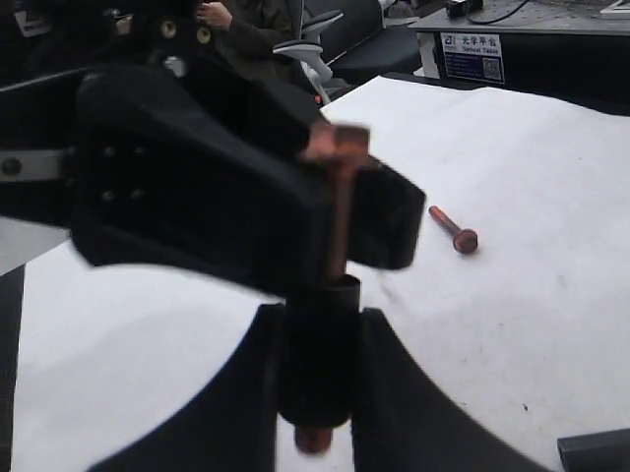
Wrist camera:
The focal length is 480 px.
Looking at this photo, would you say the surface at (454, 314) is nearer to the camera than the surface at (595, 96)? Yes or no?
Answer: Yes.
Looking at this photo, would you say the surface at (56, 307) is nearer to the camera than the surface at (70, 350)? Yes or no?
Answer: No.
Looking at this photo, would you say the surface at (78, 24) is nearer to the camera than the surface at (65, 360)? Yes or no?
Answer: Yes.
